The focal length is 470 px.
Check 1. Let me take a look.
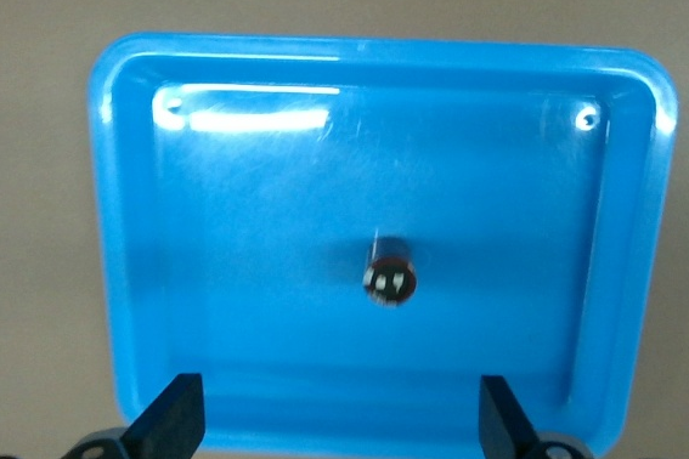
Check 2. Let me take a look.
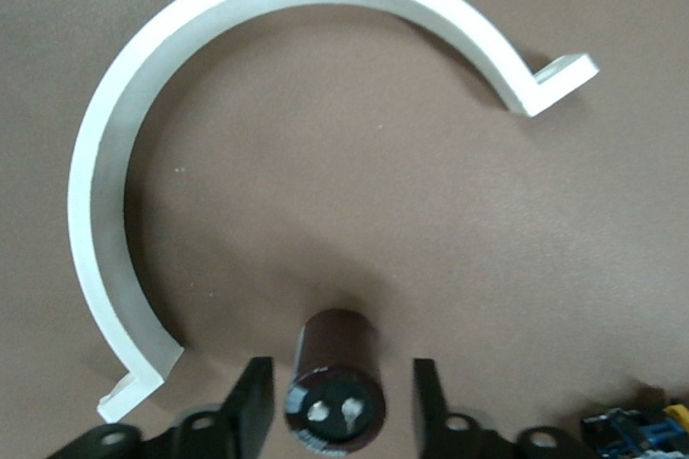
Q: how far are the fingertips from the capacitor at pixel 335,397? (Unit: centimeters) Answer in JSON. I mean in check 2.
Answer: {"value_cm": 4}
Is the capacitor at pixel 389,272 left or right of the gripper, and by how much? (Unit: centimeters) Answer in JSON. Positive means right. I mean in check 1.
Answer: {"right_cm": 2}
